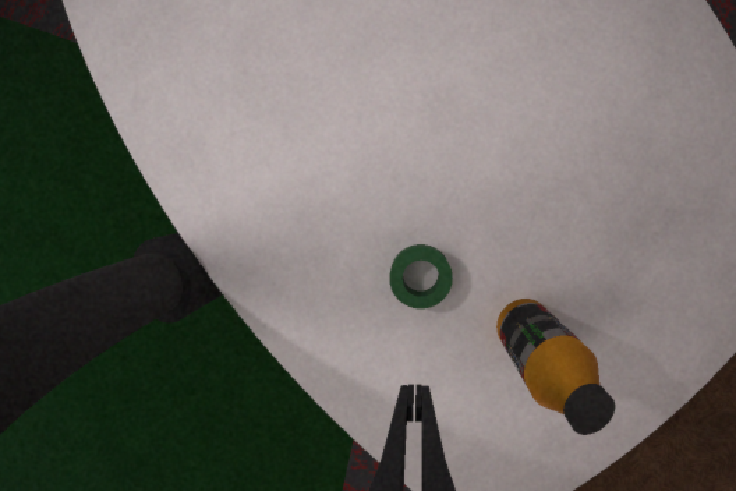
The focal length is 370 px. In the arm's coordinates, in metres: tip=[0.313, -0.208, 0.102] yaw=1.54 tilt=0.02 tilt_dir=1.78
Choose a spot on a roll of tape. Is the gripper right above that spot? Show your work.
Roll of tape: pixel (423, 295)
Going straight down, the gripper lands at: (413, 283)
Offset right in the picture: about 0.008 m
Offset up in the picture: about -0.007 m
Picture right, in the arm's axes = (cos(yaw), sin(yaw)) = (cos(1.54), sin(1.54)) = (0.031, 1.000)
Picture up, in the arm's axes = (-sin(yaw), cos(yaw)) = (-1.000, 0.031)
Move = offset right * picture right + offset up * picture up = 0.008 * (0.031, 1.000) + (-0.007) * (-1.000, 0.031) = (0.007, 0.008) m
Goal = tip + move = (0.313, -0.208) + (0.007, 0.008) = (0.320, -0.200) m
Length of the move = sqrt(0.007^2 + 0.008^2) = 0.011 m
Lined up (within 0.02 m)? 0.011 < 0.02, so yes
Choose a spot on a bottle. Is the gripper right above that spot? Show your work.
Bottle: pixel (555, 366)
Going straight down, the gripper lands at: (413, 283)
Offset right in the picture: about 0.093 m
Offset up in the picture: about -0.025 m
Picture right, in the arm's axes = (cos(yaw), sin(yaw)) = (cos(1.54), sin(1.54)) = (0.031, 1.000)
Picture up, in the arm's axes = (-sin(yaw), cos(yaw)) = (-1.000, 0.031)
Move = offset right * picture right + offset up * picture up = 0.093 * (0.031, 1.000) + (-0.025) * (-1.000, 0.031) = (0.028, 0.092) m
Goal = tip + move = (0.313, -0.208) + (0.028, 0.092) = (0.341, -0.116) m
Length of the move = sqrt(0.028^2 + 0.092^2) = 0.096 m
Lined up (within 0.02 m)? 0.096 >= 0.02, so no
